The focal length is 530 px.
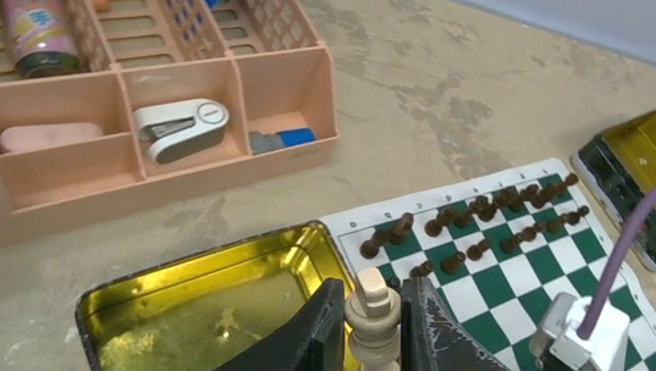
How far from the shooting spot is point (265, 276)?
1.377 ft

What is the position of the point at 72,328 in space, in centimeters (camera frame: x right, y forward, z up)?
(-16.6, 37.1, -9.5)

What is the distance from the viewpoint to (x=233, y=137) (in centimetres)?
44.4

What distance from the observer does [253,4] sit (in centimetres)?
53.7

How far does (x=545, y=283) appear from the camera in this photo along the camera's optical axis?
49.9 cm

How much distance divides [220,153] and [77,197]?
0.107m

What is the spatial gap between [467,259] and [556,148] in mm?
225

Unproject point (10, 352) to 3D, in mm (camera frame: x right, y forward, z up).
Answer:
(-195, 355, -104)

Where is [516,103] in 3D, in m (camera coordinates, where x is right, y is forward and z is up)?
(0.235, 0.631, 0.103)

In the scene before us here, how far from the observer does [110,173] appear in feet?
1.348

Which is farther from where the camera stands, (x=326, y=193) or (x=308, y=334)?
(x=326, y=193)

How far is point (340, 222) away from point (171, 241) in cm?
13.8

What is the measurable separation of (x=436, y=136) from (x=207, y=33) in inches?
9.98

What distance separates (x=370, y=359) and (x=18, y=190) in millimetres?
322

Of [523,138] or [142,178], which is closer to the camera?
[142,178]

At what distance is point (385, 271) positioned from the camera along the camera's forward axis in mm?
456

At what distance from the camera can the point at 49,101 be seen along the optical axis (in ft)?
1.223

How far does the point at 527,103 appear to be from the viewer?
63.7cm

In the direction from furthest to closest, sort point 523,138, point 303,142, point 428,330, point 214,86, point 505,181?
1. point 523,138
2. point 505,181
3. point 303,142
4. point 214,86
5. point 428,330

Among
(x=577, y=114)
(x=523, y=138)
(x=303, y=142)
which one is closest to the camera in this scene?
(x=303, y=142)

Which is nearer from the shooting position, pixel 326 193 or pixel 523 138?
pixel 326 193

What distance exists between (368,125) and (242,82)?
14.9 cm

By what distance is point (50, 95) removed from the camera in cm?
37.0
